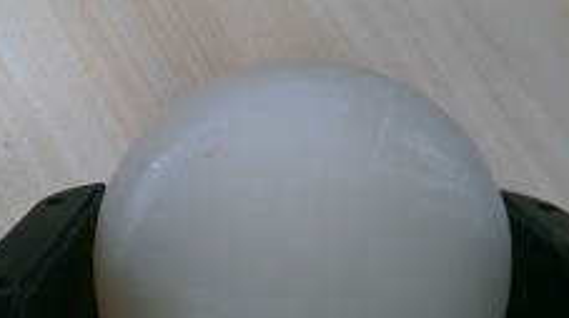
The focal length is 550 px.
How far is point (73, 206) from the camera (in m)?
0.089
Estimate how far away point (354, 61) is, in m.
0.149
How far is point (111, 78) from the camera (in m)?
0.150
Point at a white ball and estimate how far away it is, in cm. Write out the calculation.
Pixel: (302, 249)
Edge pixels: (96, 265), (510, 265)
Span in pixels = 510 - 96 = 414 px
Real span: about 6.3 cm
Depth = focal length * real span / span in pixels = 550 * 6.3 / 414 = 8.4 cm
